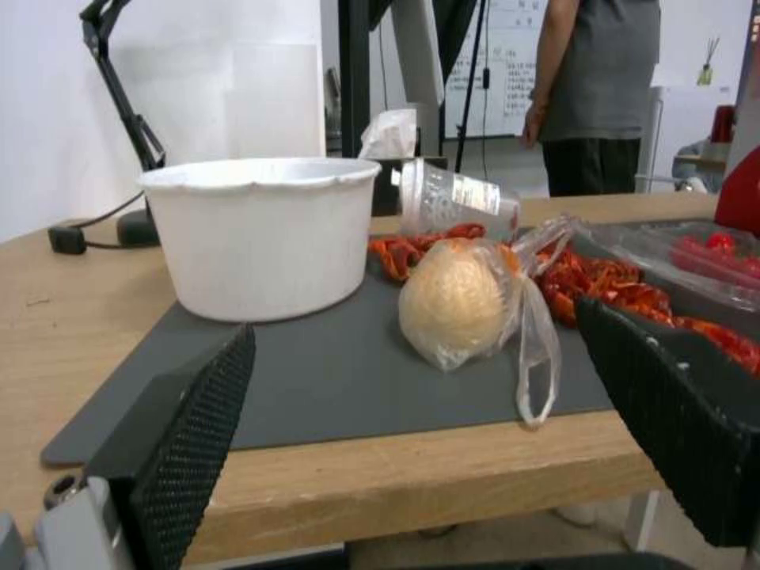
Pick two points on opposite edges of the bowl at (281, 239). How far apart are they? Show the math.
Physical size ~ 17.9 cm
Endpoints: (160, 242), (367, 237)
Size in pixels = sqrt((367 - 160)**2 + (242 - 237)**2) = 207 px
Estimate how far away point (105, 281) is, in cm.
43.2
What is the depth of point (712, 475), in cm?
7.2
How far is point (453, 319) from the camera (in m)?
0.262
